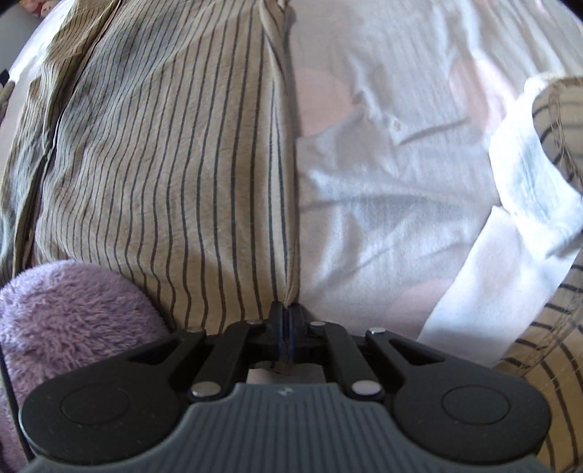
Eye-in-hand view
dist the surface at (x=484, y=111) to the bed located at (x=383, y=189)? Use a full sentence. The 3D distance between the surface at (x=484, y=111) and the bed located at (x=383, y=189) comes to 10.3 centimetres.
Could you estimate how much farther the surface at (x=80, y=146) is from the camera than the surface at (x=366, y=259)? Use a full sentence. The distance from the camera to the surface at (x=80, y=146) exceeds that to the surface at (x=366, y=259) by 5.6 centimetres.
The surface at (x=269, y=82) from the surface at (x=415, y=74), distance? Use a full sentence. As the crow flies, the surface at (x=269, y=82) to the surface at (x=415, y=74) is 10.3 centimetres.
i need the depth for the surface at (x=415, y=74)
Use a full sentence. The distance between the lens and the surface at (x=415, y=74) is 14.7 centimetres.
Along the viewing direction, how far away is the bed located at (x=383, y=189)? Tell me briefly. The bed located at (x=383, y=189) sits 14.4 centimetres from the camera.
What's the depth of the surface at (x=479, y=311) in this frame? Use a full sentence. From the look of it, the surface at (x=479, y=311) is 10.7 centimetres from the camera.
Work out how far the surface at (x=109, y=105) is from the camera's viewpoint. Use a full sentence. The distance between the lens and the surface at (x=109, y=105) is 19.7 centimetres.
